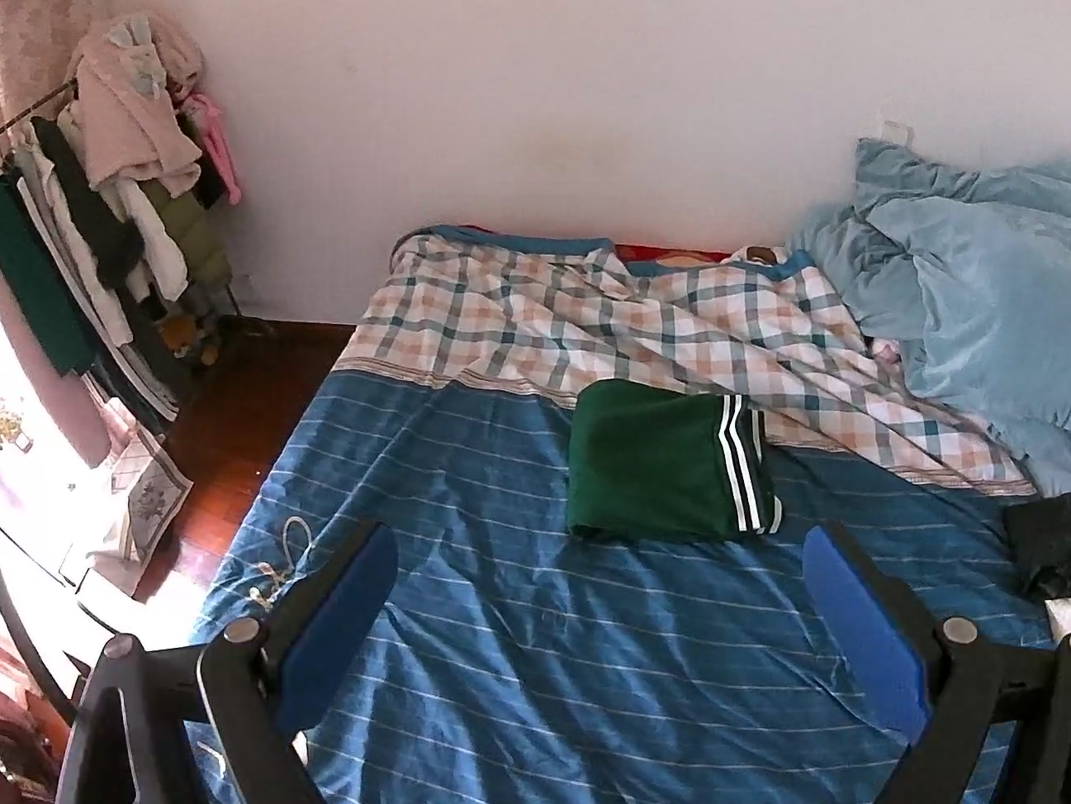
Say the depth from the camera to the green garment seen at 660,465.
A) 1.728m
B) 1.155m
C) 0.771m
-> C
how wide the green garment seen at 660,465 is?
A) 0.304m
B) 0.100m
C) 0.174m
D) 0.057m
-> A
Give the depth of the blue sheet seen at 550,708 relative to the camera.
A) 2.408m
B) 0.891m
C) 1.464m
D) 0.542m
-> D
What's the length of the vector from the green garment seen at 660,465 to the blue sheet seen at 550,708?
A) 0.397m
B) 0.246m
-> A
